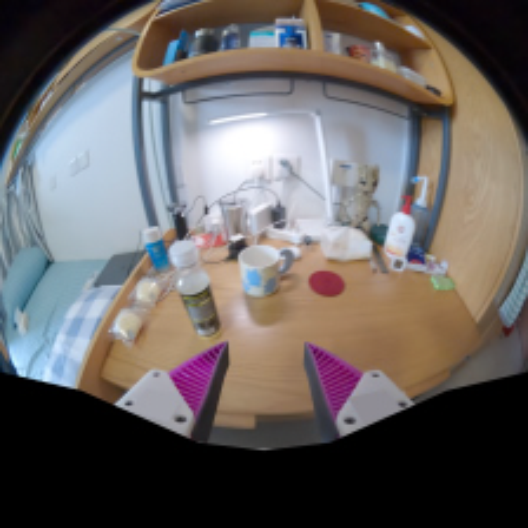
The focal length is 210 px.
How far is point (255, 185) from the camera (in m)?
0.66
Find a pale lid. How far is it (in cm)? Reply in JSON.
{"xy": [185, 253], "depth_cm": 24.5}
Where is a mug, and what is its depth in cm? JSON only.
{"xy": [262, 272], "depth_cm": 40.1}
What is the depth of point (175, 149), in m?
0.58
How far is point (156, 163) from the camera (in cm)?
58.2
